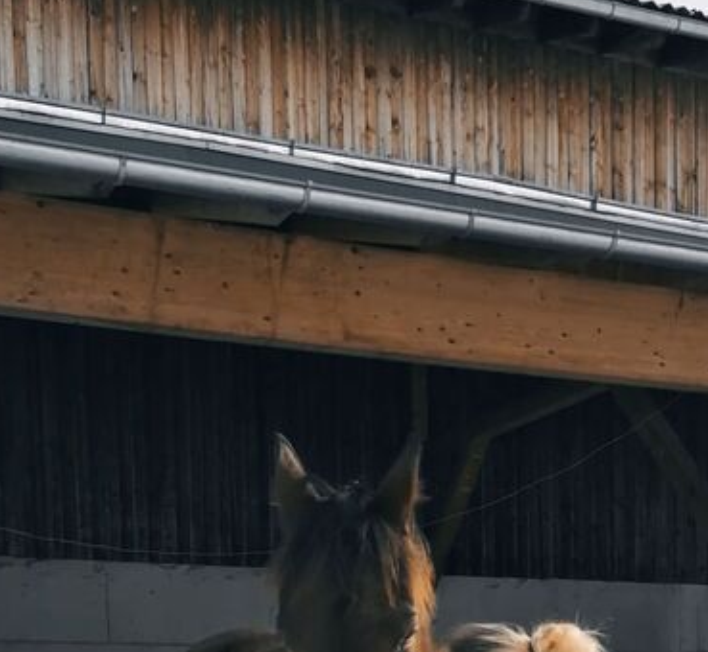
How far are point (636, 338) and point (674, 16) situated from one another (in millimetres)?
2199

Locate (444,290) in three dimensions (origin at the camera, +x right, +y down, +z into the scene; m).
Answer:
(0.37, -0.15, 5.90)

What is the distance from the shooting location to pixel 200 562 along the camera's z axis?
8.17 m

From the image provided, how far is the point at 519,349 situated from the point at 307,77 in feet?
6.45

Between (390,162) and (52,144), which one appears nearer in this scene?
(52,144)

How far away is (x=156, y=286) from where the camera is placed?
17.4 feet

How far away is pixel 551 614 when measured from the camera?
30.2 feet

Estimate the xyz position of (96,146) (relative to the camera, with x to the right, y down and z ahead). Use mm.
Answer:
(-839, -585, 4604)

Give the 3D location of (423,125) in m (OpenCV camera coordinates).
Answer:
(0.36, -1.05, 7.46)

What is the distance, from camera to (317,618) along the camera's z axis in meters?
3.22

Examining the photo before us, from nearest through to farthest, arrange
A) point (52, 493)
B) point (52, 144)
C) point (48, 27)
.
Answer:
point (52, 144)
point (48, 27)
point (52, 493)

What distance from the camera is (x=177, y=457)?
818 centimetres

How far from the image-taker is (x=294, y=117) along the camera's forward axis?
7090 mm

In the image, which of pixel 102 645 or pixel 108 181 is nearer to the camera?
pixel 108 181

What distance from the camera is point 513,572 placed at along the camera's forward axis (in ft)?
30.0

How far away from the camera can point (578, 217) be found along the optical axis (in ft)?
18.5

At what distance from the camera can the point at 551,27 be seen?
7.73 meters

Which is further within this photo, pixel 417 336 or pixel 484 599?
pixel 484 599

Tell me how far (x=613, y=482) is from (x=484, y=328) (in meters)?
3.88

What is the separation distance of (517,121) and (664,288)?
1635 mm

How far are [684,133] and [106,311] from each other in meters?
4.27

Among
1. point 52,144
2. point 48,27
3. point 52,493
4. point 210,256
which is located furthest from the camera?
point 52,493

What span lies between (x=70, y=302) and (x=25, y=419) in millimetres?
2801
